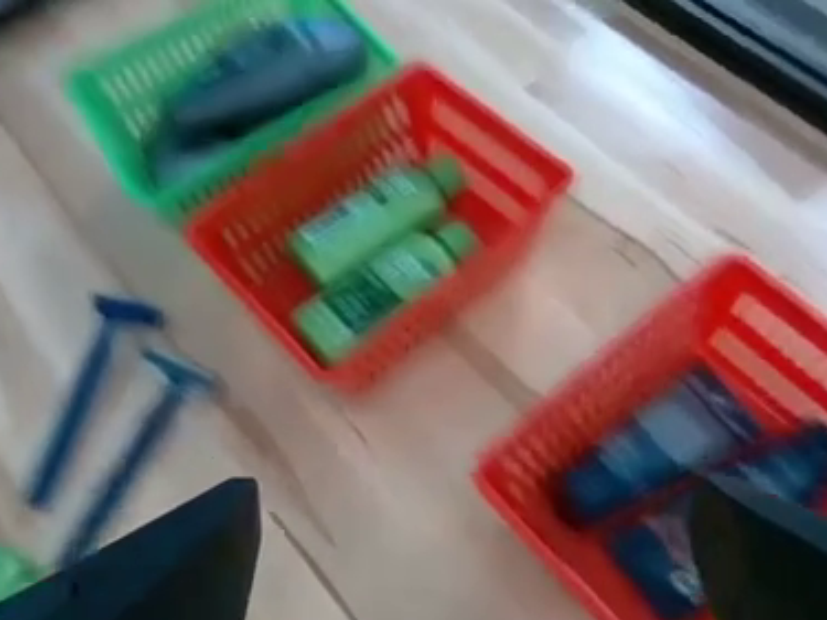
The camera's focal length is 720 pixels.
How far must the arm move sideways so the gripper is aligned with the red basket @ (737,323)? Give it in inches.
5.1 inches right

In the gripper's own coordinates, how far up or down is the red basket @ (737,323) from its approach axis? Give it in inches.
1.1 inches down

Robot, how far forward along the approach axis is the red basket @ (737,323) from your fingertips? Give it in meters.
0.216 meters

